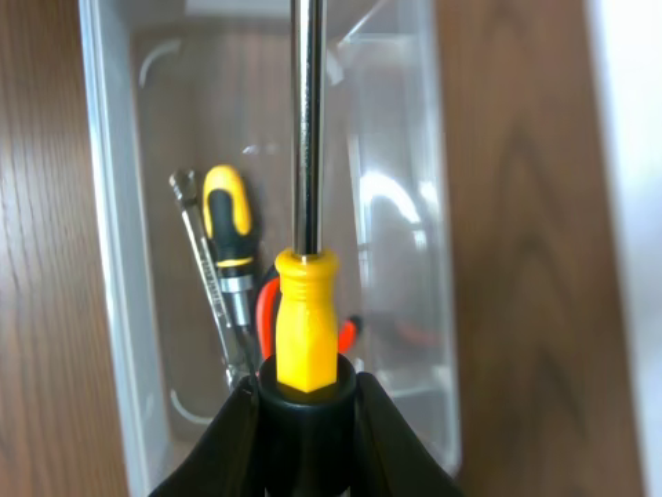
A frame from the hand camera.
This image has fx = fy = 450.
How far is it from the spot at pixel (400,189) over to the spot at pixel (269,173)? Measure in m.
0.109 m
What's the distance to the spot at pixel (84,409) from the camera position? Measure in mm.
297 mm
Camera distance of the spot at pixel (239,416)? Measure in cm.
7.4 cm
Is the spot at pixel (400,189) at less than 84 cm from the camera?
Yes
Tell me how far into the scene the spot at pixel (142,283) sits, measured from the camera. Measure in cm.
30.8 cm
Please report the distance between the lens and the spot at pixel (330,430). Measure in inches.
3.1 in
